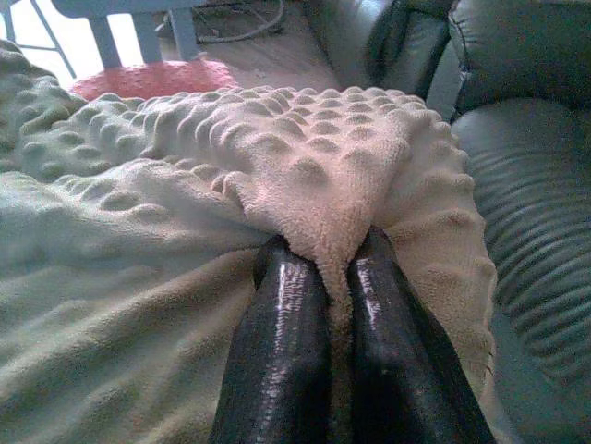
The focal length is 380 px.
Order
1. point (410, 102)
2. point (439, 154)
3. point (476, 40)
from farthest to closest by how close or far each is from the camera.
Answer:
point (476, 40) → point (410, 102) → point (439, 154)

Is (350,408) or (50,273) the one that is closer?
(350,408)

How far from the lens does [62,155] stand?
16.8 centimetres

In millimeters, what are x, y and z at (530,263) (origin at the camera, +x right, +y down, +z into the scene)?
(333, 63, 532)

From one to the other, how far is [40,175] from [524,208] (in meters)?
0.60

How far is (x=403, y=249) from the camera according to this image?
0.11 meters

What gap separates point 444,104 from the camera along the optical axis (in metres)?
0.79

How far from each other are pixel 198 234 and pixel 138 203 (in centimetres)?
2.8

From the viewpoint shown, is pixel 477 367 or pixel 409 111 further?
pixel 409 111

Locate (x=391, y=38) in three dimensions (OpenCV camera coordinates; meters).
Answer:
(0.259, -0.491, 1.015)

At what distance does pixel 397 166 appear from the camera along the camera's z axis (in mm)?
119

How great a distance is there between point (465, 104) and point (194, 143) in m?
0.70

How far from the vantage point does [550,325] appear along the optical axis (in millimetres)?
502

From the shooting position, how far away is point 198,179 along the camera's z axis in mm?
119

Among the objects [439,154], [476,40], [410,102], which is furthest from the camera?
[476,40]

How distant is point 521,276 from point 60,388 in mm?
601

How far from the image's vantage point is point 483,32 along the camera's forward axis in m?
0.67

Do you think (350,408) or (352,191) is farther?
(352,191)

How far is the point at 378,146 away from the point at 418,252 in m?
0.04

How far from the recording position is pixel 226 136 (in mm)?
123

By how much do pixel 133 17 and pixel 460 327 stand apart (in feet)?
3.02

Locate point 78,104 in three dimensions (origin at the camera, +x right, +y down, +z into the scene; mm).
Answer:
(-118, -62, 203)

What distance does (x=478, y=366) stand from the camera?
90 mm
